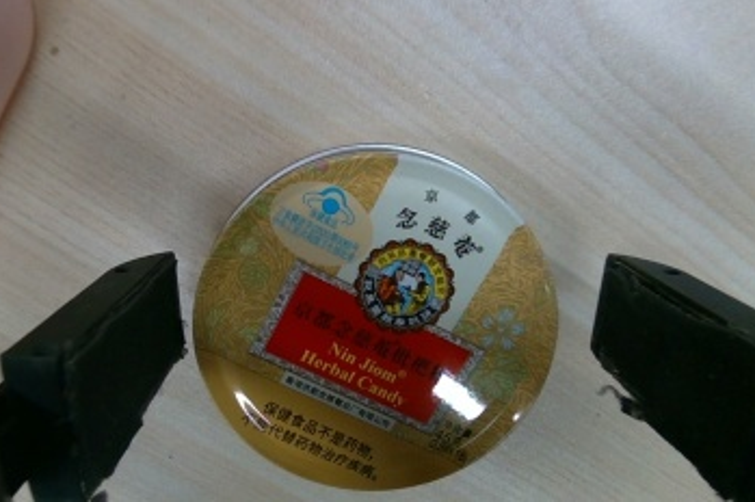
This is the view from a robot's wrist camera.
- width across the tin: 7 centimeters
